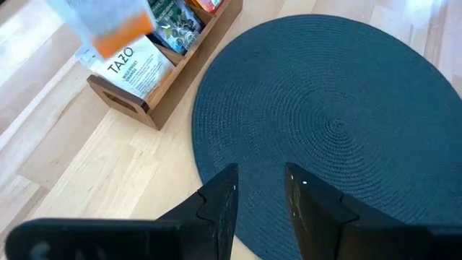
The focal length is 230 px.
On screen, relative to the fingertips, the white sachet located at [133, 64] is higher.
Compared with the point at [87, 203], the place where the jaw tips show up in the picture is higher.
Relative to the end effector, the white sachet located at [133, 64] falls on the left.
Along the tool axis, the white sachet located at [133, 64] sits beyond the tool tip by 16.2 cm.
